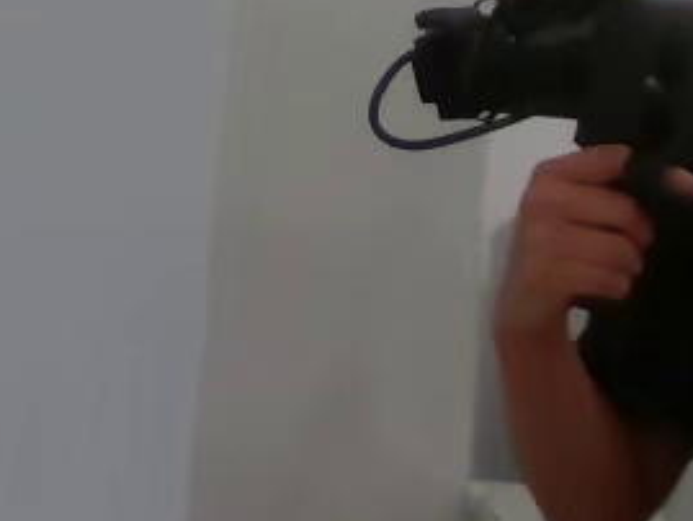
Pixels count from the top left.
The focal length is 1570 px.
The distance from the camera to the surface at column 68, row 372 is 77.1 cm.
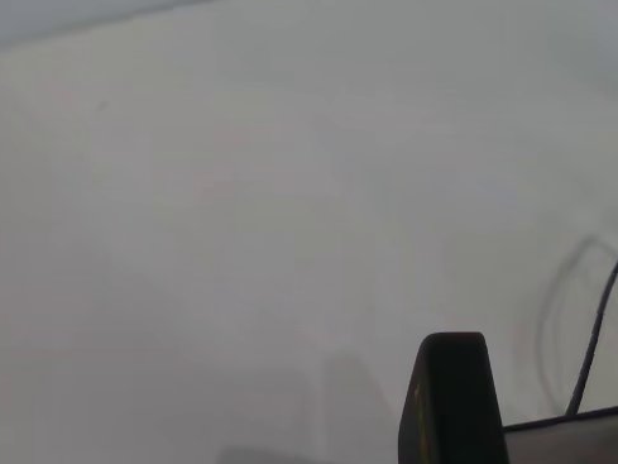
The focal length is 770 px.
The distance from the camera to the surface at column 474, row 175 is 43.5 cm.
